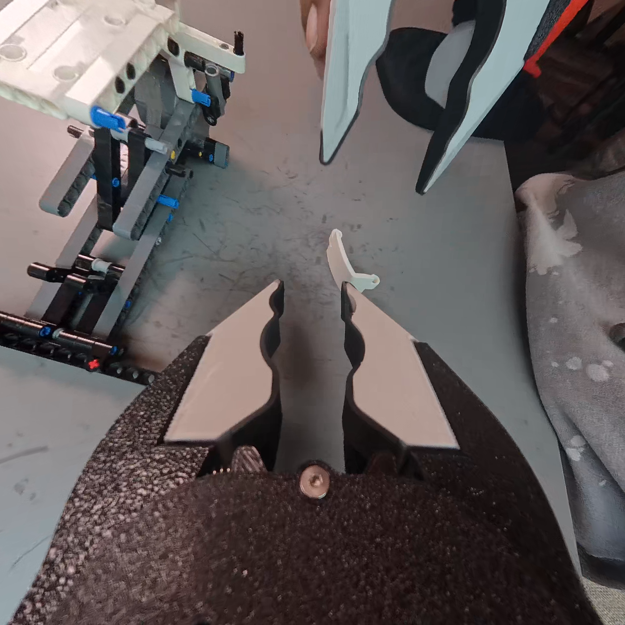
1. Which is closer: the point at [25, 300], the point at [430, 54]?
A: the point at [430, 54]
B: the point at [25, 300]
B
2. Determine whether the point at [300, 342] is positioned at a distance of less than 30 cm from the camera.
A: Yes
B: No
A
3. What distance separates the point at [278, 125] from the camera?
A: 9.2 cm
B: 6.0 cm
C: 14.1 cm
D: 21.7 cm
D
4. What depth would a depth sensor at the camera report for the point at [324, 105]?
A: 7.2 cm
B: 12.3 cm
B
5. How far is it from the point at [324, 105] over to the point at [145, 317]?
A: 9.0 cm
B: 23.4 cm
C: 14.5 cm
C
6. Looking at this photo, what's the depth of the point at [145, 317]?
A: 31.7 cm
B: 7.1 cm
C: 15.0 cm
C
